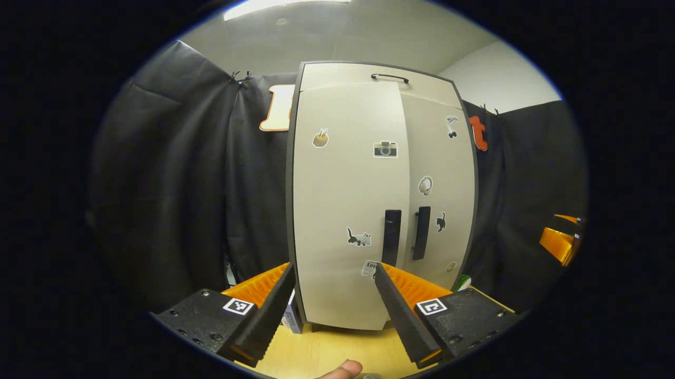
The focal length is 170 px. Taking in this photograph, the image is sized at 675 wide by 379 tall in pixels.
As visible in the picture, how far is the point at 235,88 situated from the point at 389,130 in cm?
86.0

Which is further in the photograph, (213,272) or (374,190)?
(213,272)

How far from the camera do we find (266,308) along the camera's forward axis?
0.07 m

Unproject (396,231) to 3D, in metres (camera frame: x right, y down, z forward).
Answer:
(0.122, 0.090, 0.320)

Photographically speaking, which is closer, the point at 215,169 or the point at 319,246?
the point at 319,246

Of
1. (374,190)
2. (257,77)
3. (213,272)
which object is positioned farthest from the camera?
(257,77)

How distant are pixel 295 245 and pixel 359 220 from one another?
6.41 inches

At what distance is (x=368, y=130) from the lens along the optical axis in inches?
13.54

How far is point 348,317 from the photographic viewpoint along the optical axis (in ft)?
1.23

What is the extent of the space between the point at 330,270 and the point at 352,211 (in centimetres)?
17.6

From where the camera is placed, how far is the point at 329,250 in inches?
14.32

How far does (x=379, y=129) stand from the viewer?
0.34 meters

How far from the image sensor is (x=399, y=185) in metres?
0.34

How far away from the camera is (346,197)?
35.7 centimetres

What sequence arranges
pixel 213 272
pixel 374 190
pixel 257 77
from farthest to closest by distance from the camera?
pixel 257 77, pixel 213 272, pixel 374 190

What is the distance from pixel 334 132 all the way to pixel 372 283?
0.42m

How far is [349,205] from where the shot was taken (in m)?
0.36

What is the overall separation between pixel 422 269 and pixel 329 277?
258 mm

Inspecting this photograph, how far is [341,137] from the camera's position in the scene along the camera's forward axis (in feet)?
1.15

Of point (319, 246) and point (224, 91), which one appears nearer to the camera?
point (319, 246)

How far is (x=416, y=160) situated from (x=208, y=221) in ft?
2.46

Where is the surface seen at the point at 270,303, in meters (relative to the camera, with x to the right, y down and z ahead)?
(-0.041, 0.078, 0.076)

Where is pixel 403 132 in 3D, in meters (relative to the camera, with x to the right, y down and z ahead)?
(0.148, -0.150, 0.332)
